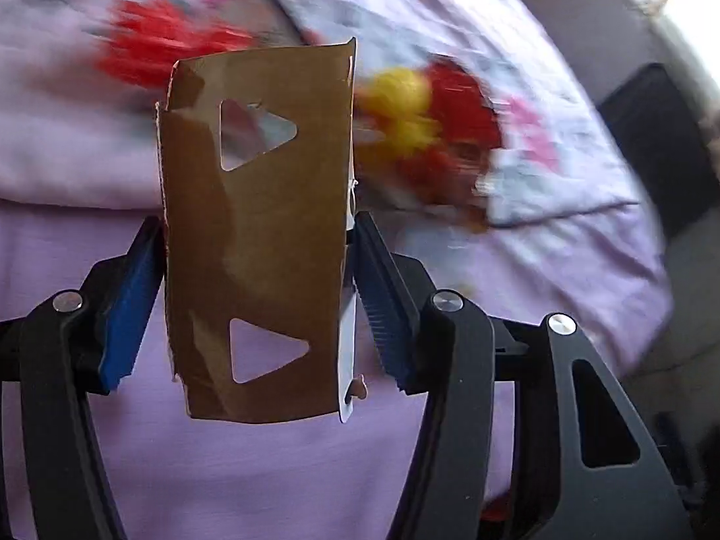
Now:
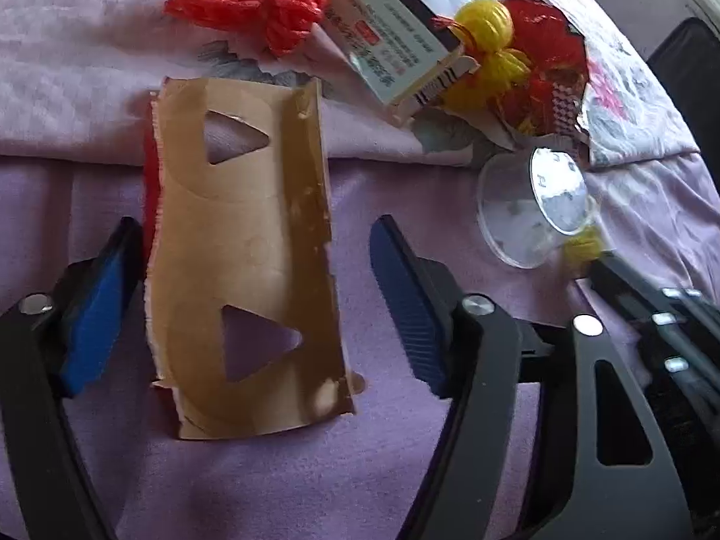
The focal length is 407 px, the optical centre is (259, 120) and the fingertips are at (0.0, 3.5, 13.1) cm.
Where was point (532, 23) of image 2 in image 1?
[450, 92]
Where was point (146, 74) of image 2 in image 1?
[76, 125]
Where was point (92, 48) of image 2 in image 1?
[32, 93]
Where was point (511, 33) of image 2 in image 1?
[426, 101]
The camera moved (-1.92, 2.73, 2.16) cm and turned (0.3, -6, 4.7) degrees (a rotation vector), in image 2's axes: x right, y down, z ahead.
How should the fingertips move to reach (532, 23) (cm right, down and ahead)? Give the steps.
Match in image 1: (450, 92)
Lens distortion: too large to triangulate
Depth: about 18.1 cm
Right of the camera: about 14.9 cm
Down from the camera: about -5.3 cm
Offset = (right, down, depth) - fingertips = (14.9, -5.3, 18.1) - (0.0, 3.5, 13.1) = (14.9, -8.8, 5.0) cm
Between the fingers? no
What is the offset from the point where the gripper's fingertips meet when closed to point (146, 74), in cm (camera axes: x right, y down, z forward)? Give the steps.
Match in image 1: (76, 125)
Lens distortion: small
Without the rotation = (76, 125) rotated by (-0.3, 6, -4.7) degrees = (126, 140)
Shift in y = 140 - 74 = 66 px
Pixels from centre = 140 - 120 = 20 px
Depth = (focal length * move down - pixels from centre * move ahead) / shift = (407 * 2.73 - 20 * 2.16) / 66 = (1111.11 - 43.2) / 66 = 1067.91 / 66 = 16.2 cm
Right of the camera = (x - centre x) * depth / focal length = (146 - 259) * 16.2 / 407 = -4.5 cm
Down from the camera = (y - centre y) * depth / focal length = (74 - 120) * 16.2 / 407 = -1.8 cm
Offset = (right, down, depth) - fingertips = (-4.5, -1.8, 16.2) - (0.0, 3.5, 13.1) = (-4.5, -5.3, 3.1) cm
Between the fingers? no
